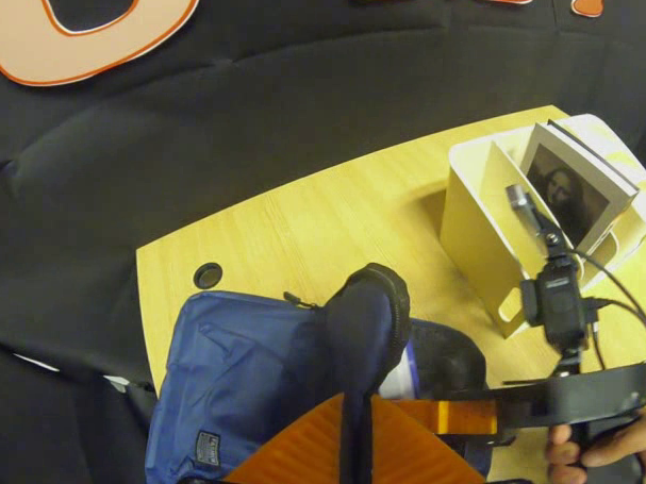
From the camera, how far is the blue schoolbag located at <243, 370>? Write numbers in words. Thirty-seven centimetres.
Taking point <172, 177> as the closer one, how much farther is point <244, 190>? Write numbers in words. Eleven centimetres.
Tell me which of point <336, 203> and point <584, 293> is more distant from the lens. Point <336, 203>.
